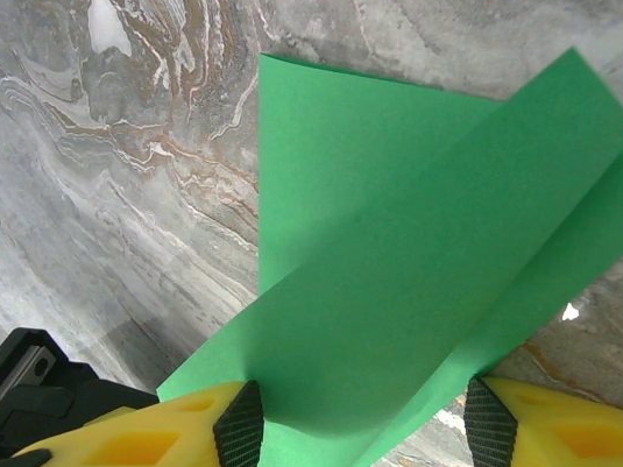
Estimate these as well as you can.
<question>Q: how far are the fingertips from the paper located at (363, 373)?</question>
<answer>0.3 in</answer>
